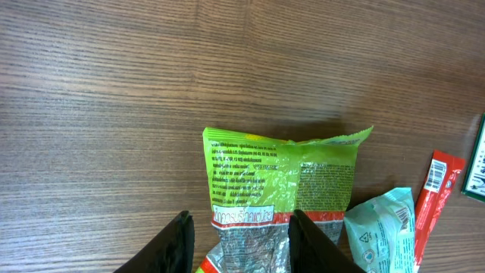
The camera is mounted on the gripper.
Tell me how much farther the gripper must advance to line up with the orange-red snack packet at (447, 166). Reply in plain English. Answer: 5.7 inches along the approach axis.
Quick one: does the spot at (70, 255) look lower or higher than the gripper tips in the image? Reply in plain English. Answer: The spot at (70, 255) is lower in the image.
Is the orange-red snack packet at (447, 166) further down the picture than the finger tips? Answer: No.
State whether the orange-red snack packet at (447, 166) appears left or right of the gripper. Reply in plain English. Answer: Easy: right.
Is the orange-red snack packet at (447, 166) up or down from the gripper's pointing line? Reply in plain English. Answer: It's down in the gripper's frame.
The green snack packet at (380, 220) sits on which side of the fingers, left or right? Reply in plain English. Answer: Right, judging by the image.
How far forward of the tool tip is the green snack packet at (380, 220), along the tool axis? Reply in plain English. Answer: That'd be 3.8 inches.
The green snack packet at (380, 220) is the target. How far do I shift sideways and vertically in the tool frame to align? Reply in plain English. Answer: You'd move 4.9 inches to the right and 3.7 inches down.
